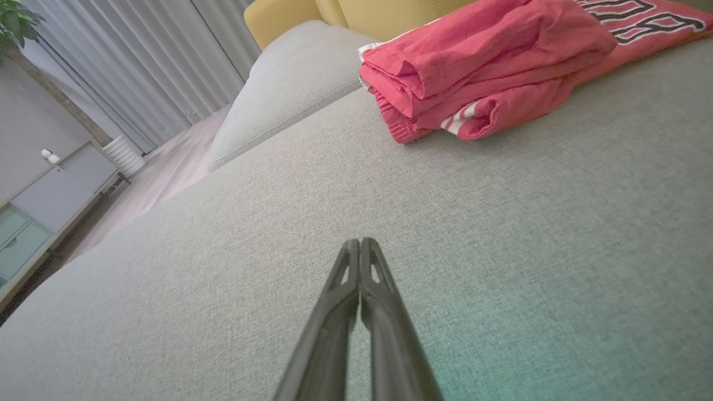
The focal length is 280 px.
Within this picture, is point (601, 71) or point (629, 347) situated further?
point (601, 71)

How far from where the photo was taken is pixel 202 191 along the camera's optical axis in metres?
0.380

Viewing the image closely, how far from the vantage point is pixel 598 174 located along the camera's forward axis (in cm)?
15.7

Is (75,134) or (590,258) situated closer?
(590,258)

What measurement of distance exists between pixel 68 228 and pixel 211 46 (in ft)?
7.845

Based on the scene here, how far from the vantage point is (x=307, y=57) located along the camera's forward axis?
954mm

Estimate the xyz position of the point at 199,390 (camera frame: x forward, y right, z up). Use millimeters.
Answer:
(162, -96, -117)

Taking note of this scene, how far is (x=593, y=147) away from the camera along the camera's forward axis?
17.0cm

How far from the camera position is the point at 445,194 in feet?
0.617

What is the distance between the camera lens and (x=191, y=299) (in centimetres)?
21.7

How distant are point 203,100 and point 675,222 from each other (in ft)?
13.947

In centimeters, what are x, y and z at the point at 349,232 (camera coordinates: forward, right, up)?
(19.8, -0.5, -2.2)

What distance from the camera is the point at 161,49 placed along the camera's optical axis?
323.6 centimetres

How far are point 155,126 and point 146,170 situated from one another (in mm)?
960

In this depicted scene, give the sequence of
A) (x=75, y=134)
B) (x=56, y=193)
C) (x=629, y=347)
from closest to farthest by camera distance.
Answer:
(x=629, y=347) → (x=56, y=193) → (x=75, y=134)

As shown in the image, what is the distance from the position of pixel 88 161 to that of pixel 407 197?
3.381 metres

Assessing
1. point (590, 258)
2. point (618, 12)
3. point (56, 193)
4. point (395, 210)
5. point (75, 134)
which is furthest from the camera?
point (75, 134)

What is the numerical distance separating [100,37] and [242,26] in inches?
58.78

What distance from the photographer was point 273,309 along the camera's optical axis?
0.179 m

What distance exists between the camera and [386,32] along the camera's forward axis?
0.821 meters

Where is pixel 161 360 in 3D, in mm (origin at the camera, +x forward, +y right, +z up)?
(188, -138, -113)

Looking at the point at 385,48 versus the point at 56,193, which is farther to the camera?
the point at 56,193

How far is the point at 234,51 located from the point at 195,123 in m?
1.033
